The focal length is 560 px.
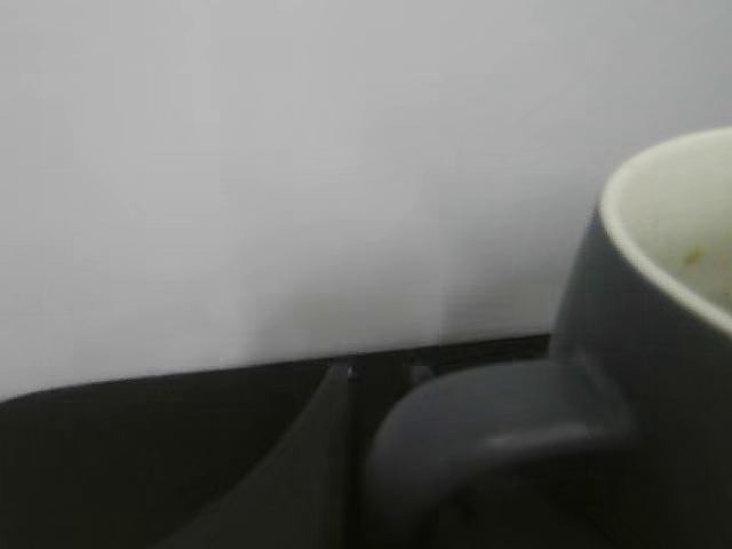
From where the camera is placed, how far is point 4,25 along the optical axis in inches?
6.65
